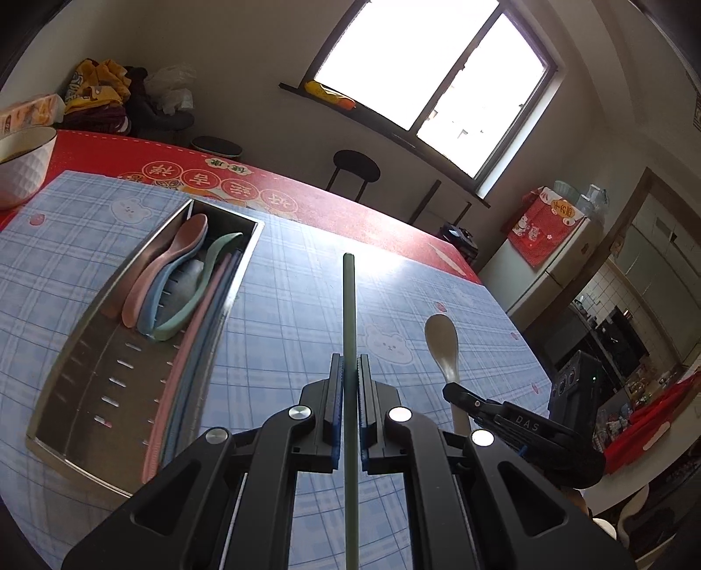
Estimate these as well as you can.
> Depth check: is the fridge located at <548, 263> in front of the red tablecloth located at <307, 193> from the camera's point of view? Answer yes or no.
No.
> Is it the point at <421, 66> or the point at <167, 426> that's closer to the camera?
The point at <167, 426>.
> Camera distance of the point at <193, 260>?
24.2 cm.
> Quick one: the black stool located at <356, 169> or the point at <323, 244>, which is farther out from the camera?
The black stool located at <356, 169>.
> Where along the depth axis is the point at <387, 211>, counting from the camera?
153.8 cm.
> What's the depth of the point at <183, 422> in this frame?
13.3 cm.
> How far is the red tablecloth located at <307, 193> away from the fridge located at <548, 263>?
170.1 cm.
